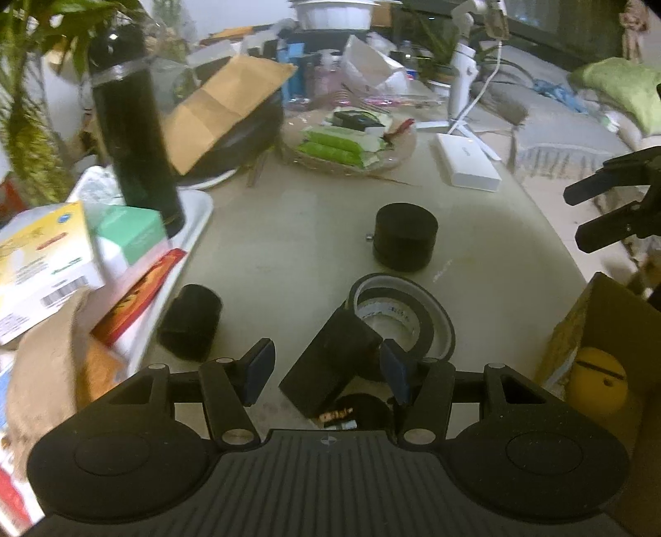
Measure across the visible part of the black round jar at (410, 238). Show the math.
True size ≈ 5.5 cm
Endpoints: (373, 231), (434, 243)
Size in the image = √((434 − 373)² + (243 − 231)²) = 62 px
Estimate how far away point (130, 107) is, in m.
0.209
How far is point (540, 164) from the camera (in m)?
1.141
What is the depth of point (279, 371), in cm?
21.3
